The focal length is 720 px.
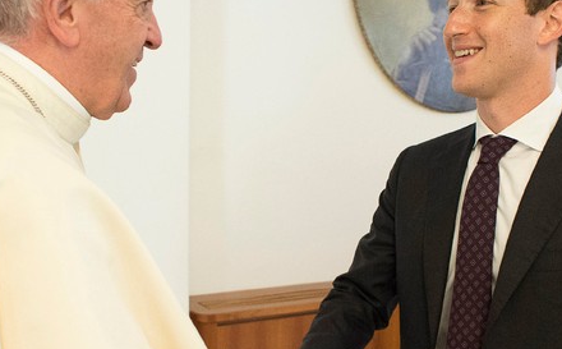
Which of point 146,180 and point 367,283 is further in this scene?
point 146,180

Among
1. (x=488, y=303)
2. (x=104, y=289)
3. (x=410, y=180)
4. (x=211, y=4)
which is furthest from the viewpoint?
(x=211, y=4)

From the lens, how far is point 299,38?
13.3 ft

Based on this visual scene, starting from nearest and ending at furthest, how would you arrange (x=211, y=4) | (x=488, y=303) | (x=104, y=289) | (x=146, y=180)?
(x=104, y=289), (x=488, y=303), (x=146, y=180), (x=211, y=4)

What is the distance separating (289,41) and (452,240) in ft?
8.53

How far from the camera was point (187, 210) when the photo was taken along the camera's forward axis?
3103mm

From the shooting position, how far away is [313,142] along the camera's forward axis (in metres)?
4.15

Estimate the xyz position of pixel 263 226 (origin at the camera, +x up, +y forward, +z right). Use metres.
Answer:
(-0.29, 4.00, -0.10)

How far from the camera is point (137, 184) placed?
9.84ft

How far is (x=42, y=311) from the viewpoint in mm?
932

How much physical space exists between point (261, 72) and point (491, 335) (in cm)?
273

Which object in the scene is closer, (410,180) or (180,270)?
(410,180)

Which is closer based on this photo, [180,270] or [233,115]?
[180,270]

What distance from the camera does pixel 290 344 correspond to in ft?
11.5

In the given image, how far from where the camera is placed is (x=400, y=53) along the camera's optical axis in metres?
4.37

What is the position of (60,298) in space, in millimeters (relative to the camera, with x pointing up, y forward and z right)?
(-163, 925, -290)

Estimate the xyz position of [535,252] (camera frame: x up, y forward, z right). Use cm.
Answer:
(-15, 141, 50)

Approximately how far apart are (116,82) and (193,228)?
2.51 meters

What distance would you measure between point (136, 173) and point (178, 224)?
0.29 meters

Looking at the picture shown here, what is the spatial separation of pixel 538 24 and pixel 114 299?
1174 millimetres

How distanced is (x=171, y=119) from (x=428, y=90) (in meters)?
2.01

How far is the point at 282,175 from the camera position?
4.05m

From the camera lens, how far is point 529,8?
1.65 metres
